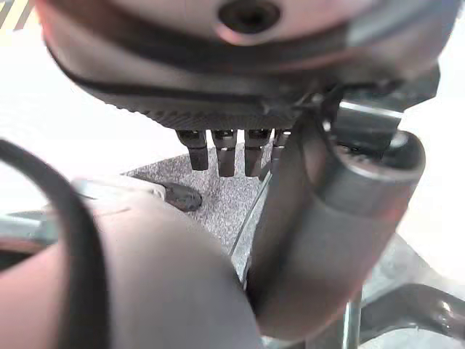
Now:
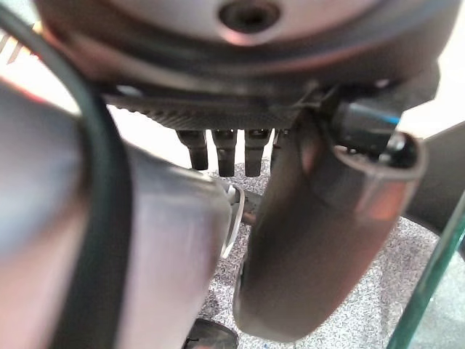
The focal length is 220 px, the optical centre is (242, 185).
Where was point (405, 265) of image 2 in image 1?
hidden
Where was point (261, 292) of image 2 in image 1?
on the gripper
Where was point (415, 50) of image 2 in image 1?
on the gripper
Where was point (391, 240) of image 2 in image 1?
hidden
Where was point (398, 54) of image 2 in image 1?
on the gripper
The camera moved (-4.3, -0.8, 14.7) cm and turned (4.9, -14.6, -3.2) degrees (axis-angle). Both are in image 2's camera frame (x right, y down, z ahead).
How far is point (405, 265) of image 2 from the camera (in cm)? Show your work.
In image 1: hidden, so can't triangulate
Depth by eye: about 52.3 cm
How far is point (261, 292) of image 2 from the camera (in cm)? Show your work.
In image 1: it moves with the camera, so can't triangulate
Depth by eye: about 8.7 cm
